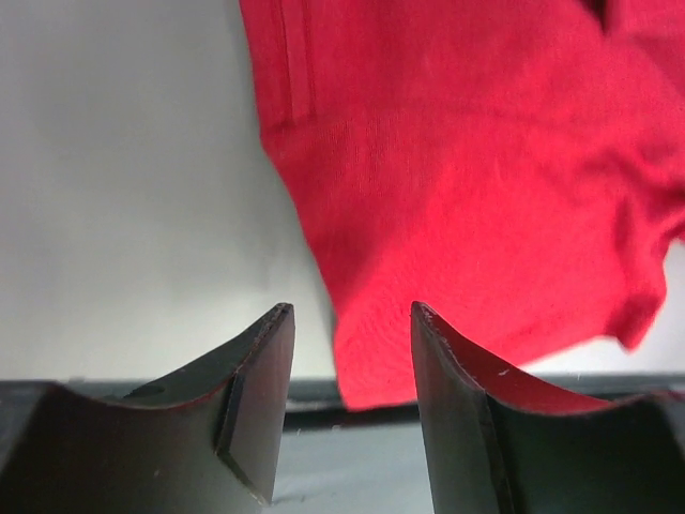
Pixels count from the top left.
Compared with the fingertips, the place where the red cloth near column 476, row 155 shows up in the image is higher.
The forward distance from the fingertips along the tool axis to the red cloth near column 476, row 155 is 1.7 inches.
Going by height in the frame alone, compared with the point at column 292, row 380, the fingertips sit higher.
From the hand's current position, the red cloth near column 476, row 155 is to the right.
